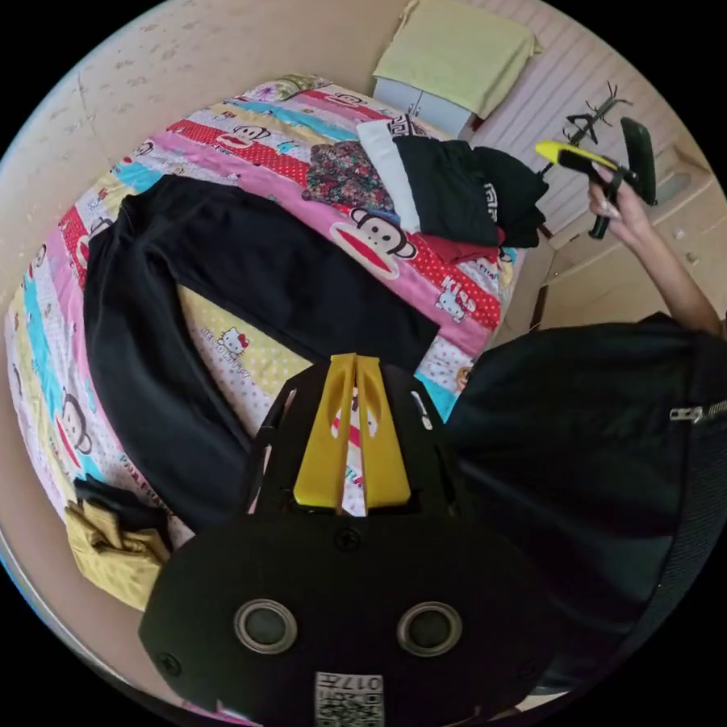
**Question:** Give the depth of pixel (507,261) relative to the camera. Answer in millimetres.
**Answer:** 807 mm

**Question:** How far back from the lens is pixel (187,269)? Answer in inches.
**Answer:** 18.3 in

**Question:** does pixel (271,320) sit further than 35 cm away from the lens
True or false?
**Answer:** True

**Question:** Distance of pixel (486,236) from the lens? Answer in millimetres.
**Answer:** 581 mm

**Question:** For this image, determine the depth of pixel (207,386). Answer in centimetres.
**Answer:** 44.3 cm

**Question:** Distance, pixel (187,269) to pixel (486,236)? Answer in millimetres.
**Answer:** 877 mm

